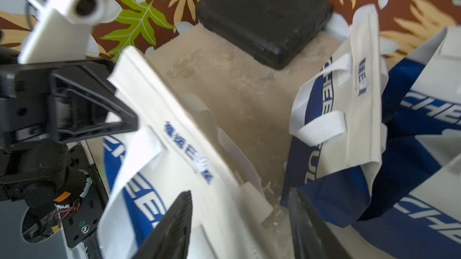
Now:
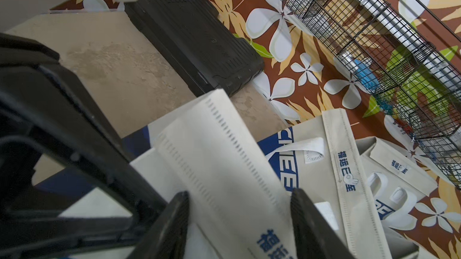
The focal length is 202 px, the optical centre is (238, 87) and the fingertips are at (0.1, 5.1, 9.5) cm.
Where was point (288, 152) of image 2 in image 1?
[328, 81]
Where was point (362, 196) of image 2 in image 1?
[369, 95]
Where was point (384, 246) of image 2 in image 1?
[374, 134]
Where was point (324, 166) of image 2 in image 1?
[350, 80]
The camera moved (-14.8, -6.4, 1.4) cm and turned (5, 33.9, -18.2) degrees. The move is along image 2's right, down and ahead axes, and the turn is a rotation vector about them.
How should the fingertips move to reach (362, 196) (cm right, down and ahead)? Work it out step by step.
In image 1: (369, 95)
Lens distortion: small
Corrected for the turn = (369, 95) rotated by (-5, -33.9, 18.2) degrees = (227, 128)
Parallax in x = 227 - 362 = -135 px
Pixels from centre = 227 - 238 = -11 px
Depth = (focal length · move right - pixels from centre · move ahead) / parallax = (202 · (-14.8) - (-11) · 1.4) / (-135) = (-2989.6 - (-15.4)) / (-135) = -2974.2 / (-135) = 22.0 cm
Right of the camera ≈ 13.5 cm
Down from the camera ≈ 11.2 cm
From the fingertips = (right, down, depth) - fingertips = (13.5, 11.2, 22.0) - (0.1, 5.1, 9.5) = (13.4, 6.1, 12.5) cm
Would the fingertips close on that exact spot? no
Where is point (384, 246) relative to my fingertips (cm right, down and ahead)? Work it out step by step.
In image 1: (374, 134)
Lens distortion: small
Corrected for the turn = (374, 134) rotated by (-5, -33.9, 18.2) degrees = (221, 162)
Parallax in x = 221 - 384 = -163 px
Pixels from centre = 221 - 238 = -17 px
Depth = (focal length · move right - pixels from centre · move ahead) / parallax = (202 · (-14.8) - (-17) · 1.4) / (-163) = (-2989.6 - (-23.8)) / (-163) = -2965.8 / (-163) = 18.2 cm
Right of the camera ≈ 13.1 cm
Down from the camera ≈ 13.4 cm
From the fingertips = (right, down, depth) - fingertips = (13.1, 13.4, 18.2) - (0.1, 5.1, 9.5) = (13.0, 8.3, 8.7) cm
Would the fingertips close on that exact spot? no
